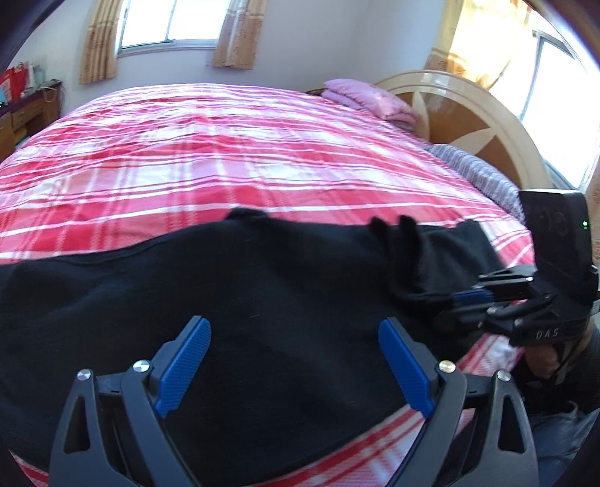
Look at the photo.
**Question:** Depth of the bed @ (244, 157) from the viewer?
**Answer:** Approximately 28.5 cm.

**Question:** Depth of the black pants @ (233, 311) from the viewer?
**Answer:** Approximately 12.6 cm.

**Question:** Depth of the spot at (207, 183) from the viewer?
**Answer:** Approximately 22.0 cm.

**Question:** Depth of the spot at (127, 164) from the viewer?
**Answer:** Approximately 21.7 cm.

